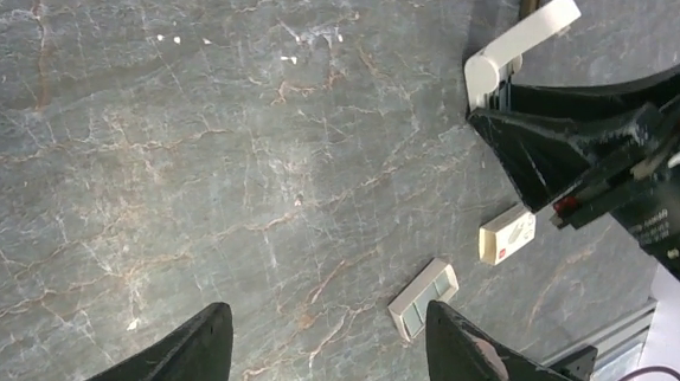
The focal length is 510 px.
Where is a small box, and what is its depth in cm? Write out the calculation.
Position in the image: (507, 232)
Endpoints: (478, 252), (533, 216)
Apparent size = √((533 - 478)² + (252 - 216)²) = 66 px
Physical size ≈ 5.5 cm
Distance from the camera = focal length × physical size / apparent size = 510 × 5.5 / 66 = 42.5 cm
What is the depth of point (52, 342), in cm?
22.2
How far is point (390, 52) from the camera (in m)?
0.292
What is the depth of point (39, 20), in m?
0.184
